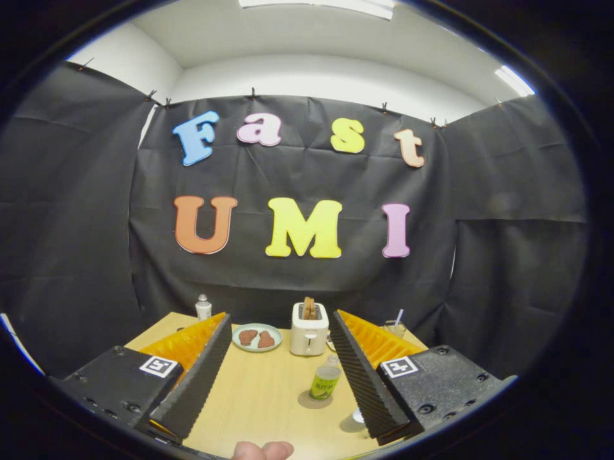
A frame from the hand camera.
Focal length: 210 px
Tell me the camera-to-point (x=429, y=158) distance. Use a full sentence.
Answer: Point (x=429, y=158) appears at a camera distance of 39.5 inches.
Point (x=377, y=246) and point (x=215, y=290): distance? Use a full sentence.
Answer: The distance from point (x=377, y=246) to point (x=215, y=290) is 30.9 inches.
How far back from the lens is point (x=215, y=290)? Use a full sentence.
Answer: Point (x=215, y=290) sits 32.6 inches from the camera.
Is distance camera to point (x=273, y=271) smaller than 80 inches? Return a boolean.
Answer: True
